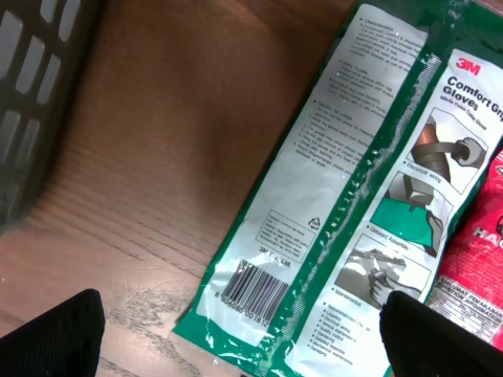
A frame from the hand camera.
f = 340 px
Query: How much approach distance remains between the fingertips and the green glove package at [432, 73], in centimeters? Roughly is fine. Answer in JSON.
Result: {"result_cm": 17}
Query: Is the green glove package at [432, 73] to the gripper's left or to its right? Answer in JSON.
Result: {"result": "right"}
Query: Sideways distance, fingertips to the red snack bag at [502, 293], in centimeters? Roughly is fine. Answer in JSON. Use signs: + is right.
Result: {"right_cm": 16}
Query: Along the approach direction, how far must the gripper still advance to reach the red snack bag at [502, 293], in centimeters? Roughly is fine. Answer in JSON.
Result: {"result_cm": 9}
